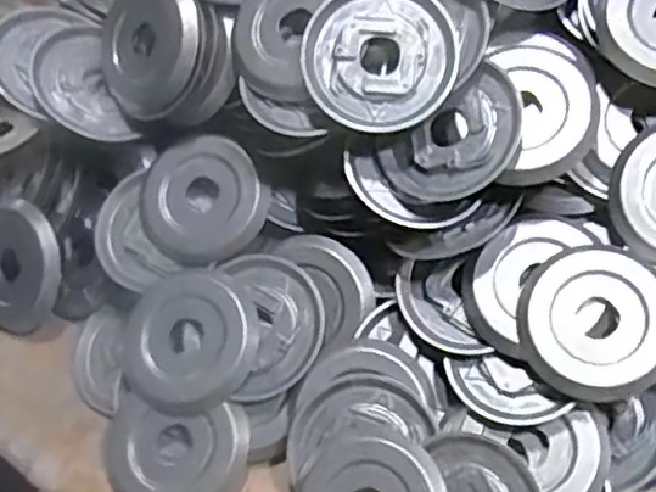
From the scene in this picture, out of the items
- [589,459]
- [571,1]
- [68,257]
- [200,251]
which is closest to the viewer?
[589,459]

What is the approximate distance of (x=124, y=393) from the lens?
0.49m

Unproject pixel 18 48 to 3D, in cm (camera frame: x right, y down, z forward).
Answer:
(-19.7, -12.7, 52.3)

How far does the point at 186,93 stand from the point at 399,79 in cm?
14.0

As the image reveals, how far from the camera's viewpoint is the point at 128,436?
1.549 feet

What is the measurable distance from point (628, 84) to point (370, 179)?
0.16 metres

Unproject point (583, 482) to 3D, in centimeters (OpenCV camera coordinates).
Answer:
(13.5, 12.5, 39.9)

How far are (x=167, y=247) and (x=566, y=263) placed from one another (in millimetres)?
249

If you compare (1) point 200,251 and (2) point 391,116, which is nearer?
(2) point 391,116

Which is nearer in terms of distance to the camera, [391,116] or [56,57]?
[391,116]

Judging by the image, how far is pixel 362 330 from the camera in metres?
0.47

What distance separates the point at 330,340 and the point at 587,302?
0.497ft

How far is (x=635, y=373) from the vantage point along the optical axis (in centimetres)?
39.4

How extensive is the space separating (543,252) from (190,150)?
23.6cm

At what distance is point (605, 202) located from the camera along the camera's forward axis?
437 millimetres

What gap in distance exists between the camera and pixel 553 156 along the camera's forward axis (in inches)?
16.58

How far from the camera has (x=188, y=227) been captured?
509mm

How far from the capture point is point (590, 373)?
0.40 meters

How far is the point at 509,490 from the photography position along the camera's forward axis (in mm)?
402

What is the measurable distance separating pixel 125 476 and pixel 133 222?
159 millimetres

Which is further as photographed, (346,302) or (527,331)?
(346,302)

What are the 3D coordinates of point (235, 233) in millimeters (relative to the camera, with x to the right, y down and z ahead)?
(-57, -8, 496)

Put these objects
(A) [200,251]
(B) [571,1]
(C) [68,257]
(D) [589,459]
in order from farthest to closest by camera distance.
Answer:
(C) [68,257] → (A) [200,251] → (B) [571,1] → (D) [589,459]
